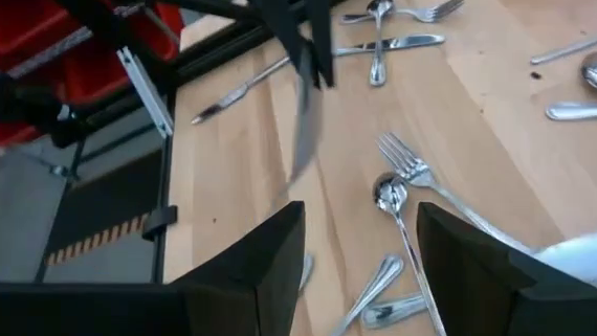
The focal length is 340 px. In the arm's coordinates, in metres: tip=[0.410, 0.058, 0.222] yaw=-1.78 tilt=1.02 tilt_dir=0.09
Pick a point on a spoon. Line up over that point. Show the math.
Spoon: at (397, 191)
Spot straight below the gripper: (459, 313)
Offset right in the picture ≈ -0.036 m
Offset up in the picture ≈ 0.116 m
Picture right, in the arm's axes = (cos(yaw), sin(yaw)) = (cos(-1.78), sin(-1.78)) = (-0.208, -0.978)
Picture up, in the arm's axes = (-sin(yaw), cos(yaw)) = (0.978, -0.208)
Move = offset right * picture right + offset up * picture up = -0.036 * (-0.208, -0.978) + 0.116 * (0.978, -0.208) = (0.121, 0.011) m
Goal = tip + move = (0.410, 0.058) + (0.121, 0.011) = (0.531, 0.069) m
Distance to move = sqrt(0.121^2 + 0.011^2) = 0.121 m
Lined up already (within 0.02 m)? 0.121 >= 0.02, so no
